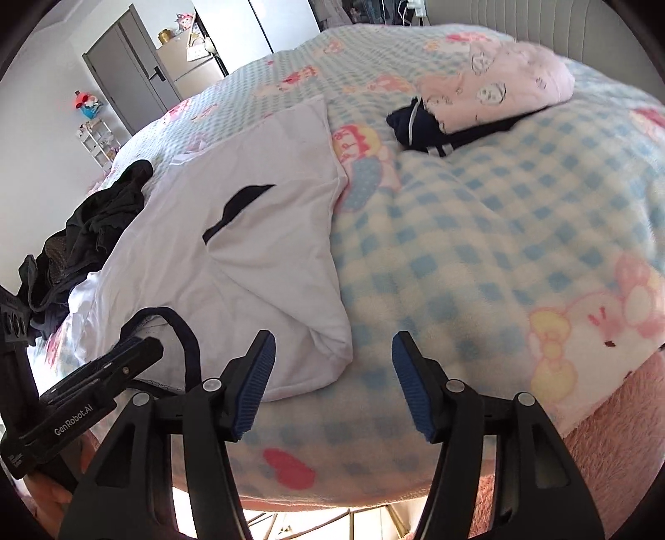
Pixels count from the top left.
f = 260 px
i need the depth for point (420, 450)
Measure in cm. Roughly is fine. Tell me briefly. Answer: Estimated at 11 cm.
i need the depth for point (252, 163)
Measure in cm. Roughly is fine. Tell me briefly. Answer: Estimated at 34 cm.
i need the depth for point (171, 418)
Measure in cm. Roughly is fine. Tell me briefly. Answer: Estimated at 6 cm.
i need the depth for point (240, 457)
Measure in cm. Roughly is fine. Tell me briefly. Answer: Estimated at 13 cm.
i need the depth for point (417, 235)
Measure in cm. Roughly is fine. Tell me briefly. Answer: Estimated at 16 cm.
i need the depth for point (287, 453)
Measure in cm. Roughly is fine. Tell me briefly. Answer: Estimated at 13 cm.
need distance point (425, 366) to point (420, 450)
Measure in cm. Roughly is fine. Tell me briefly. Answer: Estimated: 7 cm.
